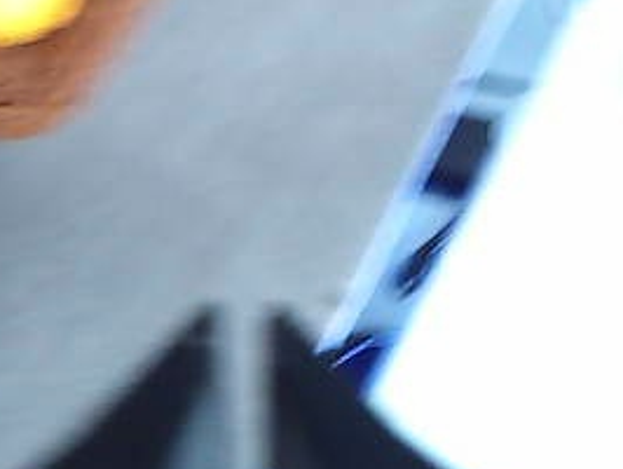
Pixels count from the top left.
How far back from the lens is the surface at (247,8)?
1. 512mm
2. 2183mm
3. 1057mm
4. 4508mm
1. 512mm
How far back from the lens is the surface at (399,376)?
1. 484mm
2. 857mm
1. 484mm
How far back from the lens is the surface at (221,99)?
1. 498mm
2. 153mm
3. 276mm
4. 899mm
1. 498mm
